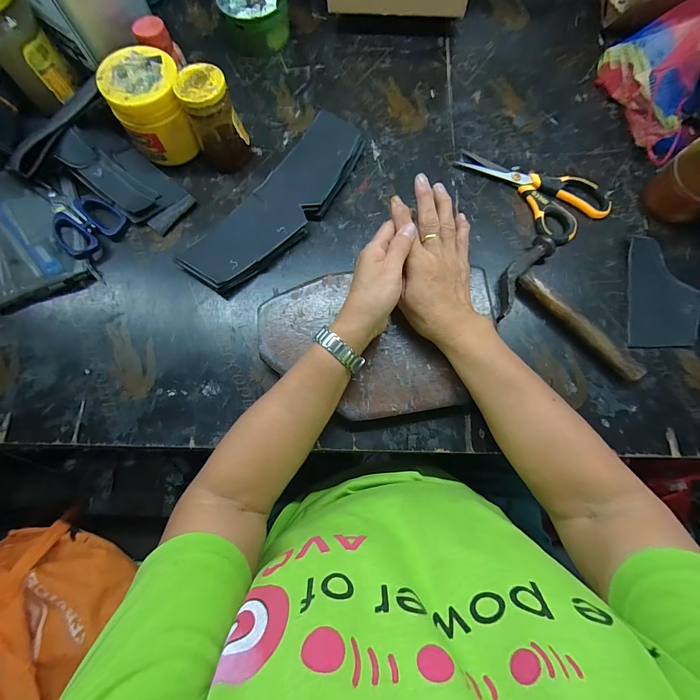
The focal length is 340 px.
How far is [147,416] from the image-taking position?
1.278 feet

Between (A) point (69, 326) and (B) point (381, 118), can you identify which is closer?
(A) point (69, 326)

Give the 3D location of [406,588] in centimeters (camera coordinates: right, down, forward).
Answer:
(3.6, 15.1, 21.7)

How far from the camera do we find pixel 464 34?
0.536 meters

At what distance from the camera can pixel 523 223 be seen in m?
0.449

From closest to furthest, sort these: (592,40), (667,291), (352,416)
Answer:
(352,416) → (667,291) → (592,40)

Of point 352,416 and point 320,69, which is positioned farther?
point 320,69

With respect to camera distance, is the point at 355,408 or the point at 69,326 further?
the point at 69,326

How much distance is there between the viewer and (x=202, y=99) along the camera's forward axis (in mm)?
383

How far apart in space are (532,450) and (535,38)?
2.090 ft

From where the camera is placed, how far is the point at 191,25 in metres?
0.544

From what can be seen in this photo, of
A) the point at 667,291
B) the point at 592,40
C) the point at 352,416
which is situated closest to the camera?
the point at 352,416

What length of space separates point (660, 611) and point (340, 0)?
0.756 metres

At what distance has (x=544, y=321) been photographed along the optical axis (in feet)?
1.343

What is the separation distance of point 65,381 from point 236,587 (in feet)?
1.094

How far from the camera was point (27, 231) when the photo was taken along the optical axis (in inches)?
16.88

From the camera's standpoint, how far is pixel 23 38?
0.411 metres

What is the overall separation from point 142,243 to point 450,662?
1.686ft

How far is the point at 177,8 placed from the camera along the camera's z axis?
1.823 feet

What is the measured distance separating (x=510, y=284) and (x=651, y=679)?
1.117 ft

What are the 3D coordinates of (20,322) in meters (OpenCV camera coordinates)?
(-0.408, -0.034, 0.423)

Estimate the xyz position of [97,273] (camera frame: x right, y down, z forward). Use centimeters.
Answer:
(-32.0, -9.7, 43.2)

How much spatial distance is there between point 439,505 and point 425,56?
630mm
